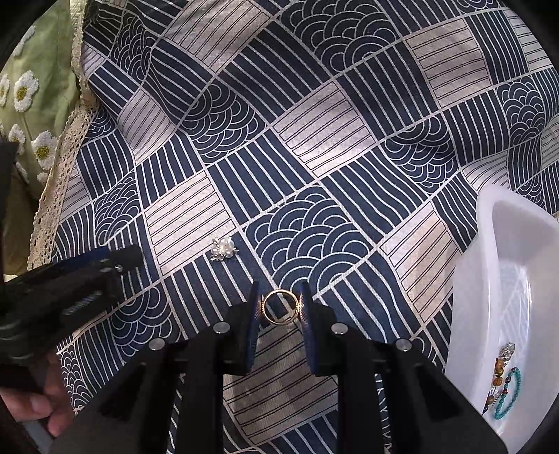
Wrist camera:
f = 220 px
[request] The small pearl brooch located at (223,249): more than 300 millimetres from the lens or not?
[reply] No
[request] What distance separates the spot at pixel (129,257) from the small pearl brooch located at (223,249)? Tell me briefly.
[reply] Around 79 millimetres.
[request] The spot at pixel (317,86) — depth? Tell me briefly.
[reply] Maybe 153 millimetres.
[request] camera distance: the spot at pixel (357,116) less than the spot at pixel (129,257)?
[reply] No
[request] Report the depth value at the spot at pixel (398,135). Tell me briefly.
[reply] Estimated at 165 millimetres.
